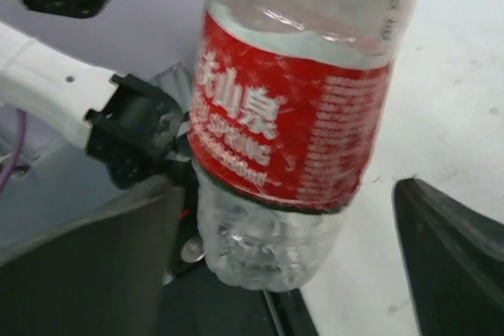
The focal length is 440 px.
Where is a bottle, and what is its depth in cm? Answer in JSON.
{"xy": [308, 12], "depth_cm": 10.2}
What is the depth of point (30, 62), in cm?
38.1
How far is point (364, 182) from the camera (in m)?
0.42
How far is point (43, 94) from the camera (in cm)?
38.0
